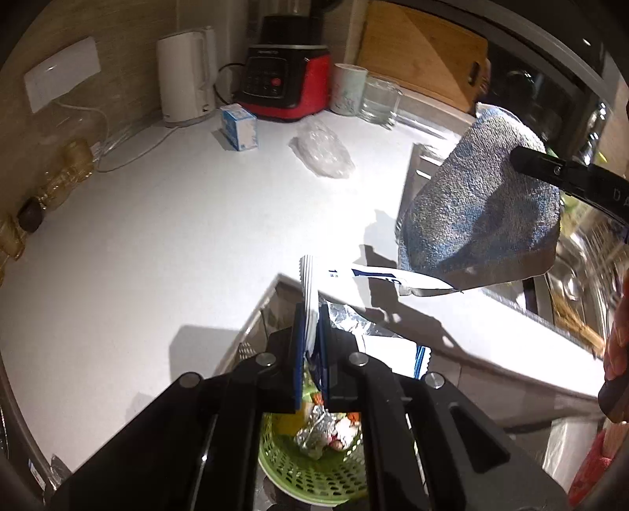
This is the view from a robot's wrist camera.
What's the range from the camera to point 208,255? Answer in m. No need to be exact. 0.27 metres
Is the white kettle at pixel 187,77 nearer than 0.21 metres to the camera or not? no
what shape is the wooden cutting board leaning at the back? it's a rectangle with rounded corners.
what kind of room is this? kitchen
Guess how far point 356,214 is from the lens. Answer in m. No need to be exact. 0.33 metres
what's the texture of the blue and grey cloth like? fuzzy and speckled
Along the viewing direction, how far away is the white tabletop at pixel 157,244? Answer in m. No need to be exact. 0.27 metres
